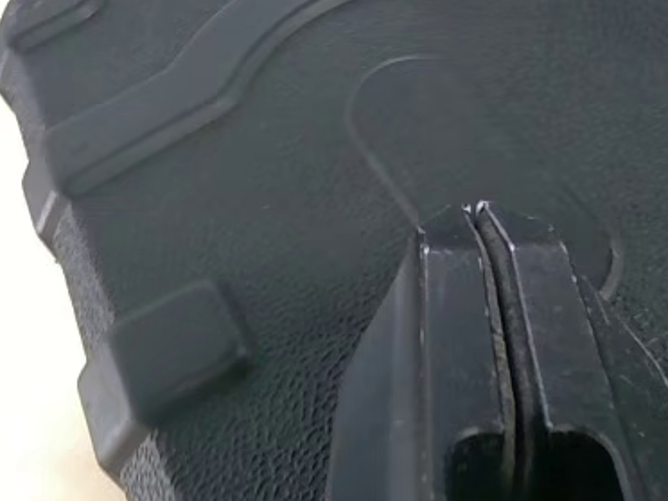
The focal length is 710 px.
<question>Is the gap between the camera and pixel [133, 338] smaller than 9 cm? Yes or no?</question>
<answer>no</answer>
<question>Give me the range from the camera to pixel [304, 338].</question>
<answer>10.7 cm, roughly.</answer>
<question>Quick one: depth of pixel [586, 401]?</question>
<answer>Depth: 5.9 cm.</answer>
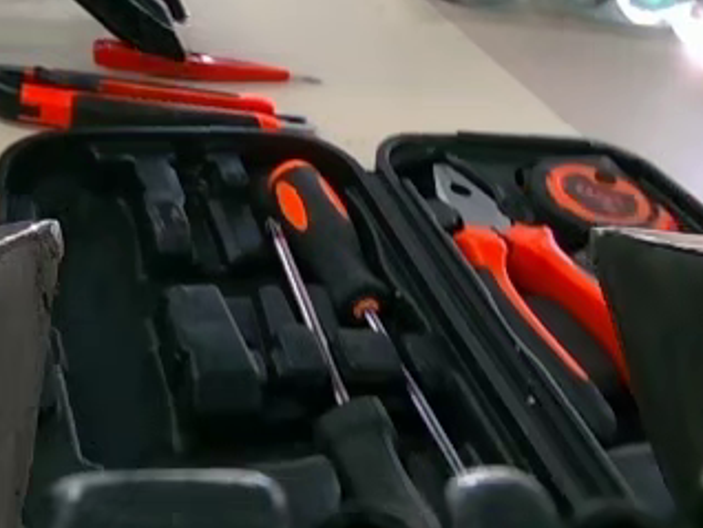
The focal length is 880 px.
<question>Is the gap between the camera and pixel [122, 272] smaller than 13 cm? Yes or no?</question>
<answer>no</answer>
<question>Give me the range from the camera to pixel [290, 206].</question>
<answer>32.7 cm, roughly.</answer>
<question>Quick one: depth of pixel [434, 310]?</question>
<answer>Depth: 29.4 cm.</answer>
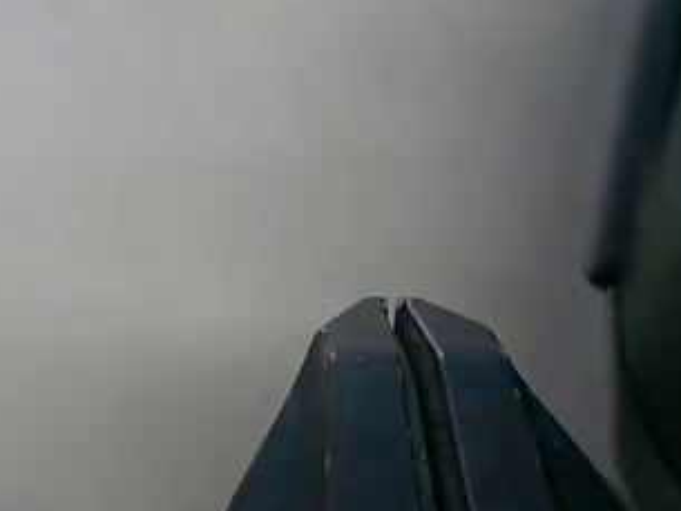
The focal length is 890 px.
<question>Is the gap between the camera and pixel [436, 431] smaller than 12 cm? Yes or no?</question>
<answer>yes</answer>
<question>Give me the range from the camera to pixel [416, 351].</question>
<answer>8.0 cm, roughly.</answer>
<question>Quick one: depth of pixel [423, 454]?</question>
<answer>Depth: 6.7 cm.</answer>
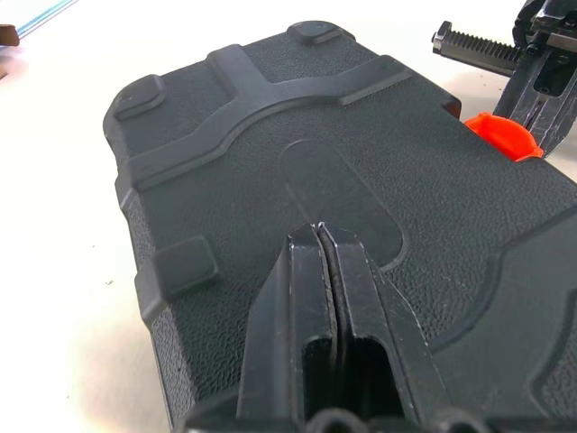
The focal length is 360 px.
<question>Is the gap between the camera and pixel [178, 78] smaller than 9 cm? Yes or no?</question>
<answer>no</answer>
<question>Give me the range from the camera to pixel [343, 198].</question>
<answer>12.3 cm, roughly.</answer>
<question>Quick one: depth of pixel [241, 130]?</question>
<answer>Depth: 14.5 cm.</answer>
